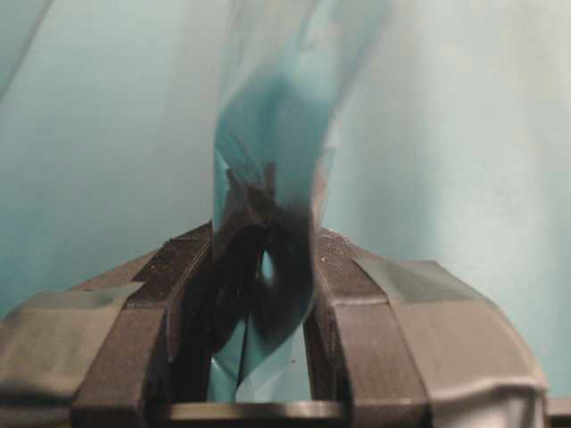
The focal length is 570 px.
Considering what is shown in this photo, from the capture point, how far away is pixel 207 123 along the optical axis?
8.35 inches

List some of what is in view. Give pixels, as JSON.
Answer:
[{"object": "bag", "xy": [267, 135]}]

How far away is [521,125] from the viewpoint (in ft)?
0.719

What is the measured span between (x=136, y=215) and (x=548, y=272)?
140 millimetres

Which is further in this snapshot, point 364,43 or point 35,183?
point 364,43

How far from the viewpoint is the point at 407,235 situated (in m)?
0.193

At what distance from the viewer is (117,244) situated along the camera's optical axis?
186 millimetres

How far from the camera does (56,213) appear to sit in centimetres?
19.1

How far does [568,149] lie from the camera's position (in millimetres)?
214

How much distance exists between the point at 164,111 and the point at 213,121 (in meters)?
0.019

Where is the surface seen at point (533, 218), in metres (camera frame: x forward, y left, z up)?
(0.199, -0.091, -0.003)

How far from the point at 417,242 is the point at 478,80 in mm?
81

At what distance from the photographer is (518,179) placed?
0.679 feet

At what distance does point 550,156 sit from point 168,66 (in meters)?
0.151

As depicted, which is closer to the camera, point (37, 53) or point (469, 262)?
point (469, 262)

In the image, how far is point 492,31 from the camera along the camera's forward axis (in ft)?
0.798

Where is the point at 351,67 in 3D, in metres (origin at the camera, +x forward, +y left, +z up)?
(0.227, -0.030, 0.057)
